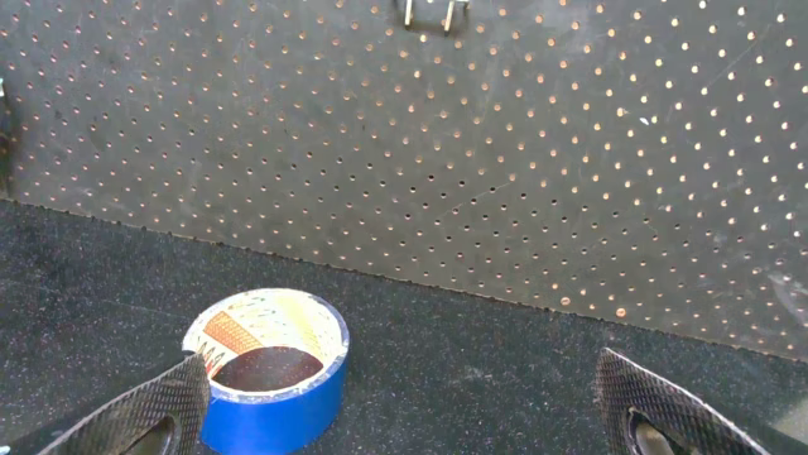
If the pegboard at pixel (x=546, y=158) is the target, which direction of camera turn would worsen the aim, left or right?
left
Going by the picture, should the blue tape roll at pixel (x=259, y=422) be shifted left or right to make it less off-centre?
right
